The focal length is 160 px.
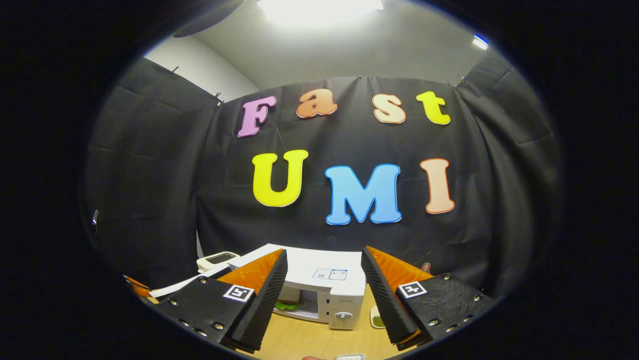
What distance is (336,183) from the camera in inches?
28.70

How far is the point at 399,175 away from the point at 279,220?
2.051 feet

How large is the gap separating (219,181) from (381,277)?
98.2 centimetres

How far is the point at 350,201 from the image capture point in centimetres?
70.9

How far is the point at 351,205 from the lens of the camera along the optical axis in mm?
705

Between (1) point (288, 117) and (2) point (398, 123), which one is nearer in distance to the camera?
(2) point (398, 123)

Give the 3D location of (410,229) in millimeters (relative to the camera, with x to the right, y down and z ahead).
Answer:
(414, 243, 632)

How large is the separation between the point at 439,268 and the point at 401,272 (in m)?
0.82

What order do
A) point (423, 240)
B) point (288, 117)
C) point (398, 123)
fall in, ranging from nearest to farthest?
point (423, 240) < point (398, 123) < point (288, 117)

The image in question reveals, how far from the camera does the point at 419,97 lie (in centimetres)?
68.7

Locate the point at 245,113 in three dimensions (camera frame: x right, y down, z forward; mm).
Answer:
(-496, -525, 878)

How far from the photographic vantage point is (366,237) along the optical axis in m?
0.67

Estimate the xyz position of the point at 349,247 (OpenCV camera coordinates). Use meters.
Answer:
(0.131, 0.335, 0.681)

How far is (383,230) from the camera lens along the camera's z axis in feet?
2.17

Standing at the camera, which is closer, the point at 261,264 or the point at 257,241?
the point at 261,264

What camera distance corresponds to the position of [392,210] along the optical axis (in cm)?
66.6

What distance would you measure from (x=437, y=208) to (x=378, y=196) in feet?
1.04

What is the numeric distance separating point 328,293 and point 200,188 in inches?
37.92

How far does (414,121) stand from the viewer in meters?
0.69

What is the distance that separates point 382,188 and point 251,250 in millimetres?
762

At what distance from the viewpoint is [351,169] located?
2.382 feet

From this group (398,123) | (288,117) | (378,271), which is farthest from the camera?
(288,117)

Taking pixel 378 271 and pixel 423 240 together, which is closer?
pixel 378 271
